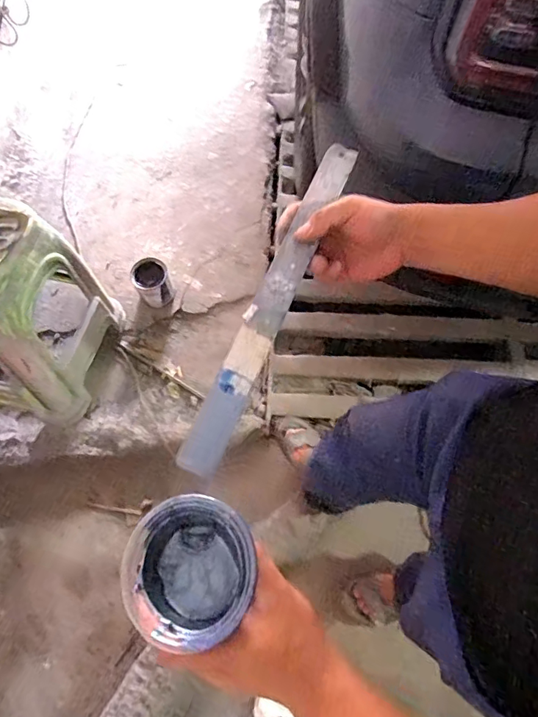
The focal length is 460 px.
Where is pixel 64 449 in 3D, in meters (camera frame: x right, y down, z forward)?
(-0.558, 0.233, 1.313)

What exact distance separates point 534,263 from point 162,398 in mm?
1132

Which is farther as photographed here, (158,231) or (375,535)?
(158,231)

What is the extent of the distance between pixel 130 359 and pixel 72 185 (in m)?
0.758

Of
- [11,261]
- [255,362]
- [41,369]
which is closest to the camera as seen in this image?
[255,362]

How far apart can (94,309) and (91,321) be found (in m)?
0.035

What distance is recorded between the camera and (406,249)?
16.98 inches

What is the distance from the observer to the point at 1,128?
5.318 feet

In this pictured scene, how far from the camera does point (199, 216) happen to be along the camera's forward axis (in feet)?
5.531

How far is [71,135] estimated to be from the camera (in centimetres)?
184.6

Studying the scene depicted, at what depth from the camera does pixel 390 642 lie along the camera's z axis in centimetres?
116.6

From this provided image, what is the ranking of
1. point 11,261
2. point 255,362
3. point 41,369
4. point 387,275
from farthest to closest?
point 41,369 > point 11,261 > point 387,275 > point 255,362

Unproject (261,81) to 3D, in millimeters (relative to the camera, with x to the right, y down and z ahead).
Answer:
(-34, -1239, 1911)

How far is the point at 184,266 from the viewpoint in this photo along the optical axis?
1558mm

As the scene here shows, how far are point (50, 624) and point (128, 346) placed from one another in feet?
2.426

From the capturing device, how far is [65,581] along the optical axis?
1.269 meters

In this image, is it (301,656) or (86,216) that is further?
(86,216)

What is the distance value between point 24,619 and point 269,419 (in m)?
0.780

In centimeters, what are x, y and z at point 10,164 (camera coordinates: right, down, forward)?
(-97.0, -74.4, 166.6)

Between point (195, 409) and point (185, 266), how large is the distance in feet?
1.656

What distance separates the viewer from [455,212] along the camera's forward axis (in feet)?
1.361

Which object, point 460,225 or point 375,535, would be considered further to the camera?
point 375,535

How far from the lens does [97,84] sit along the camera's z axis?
1.966 m
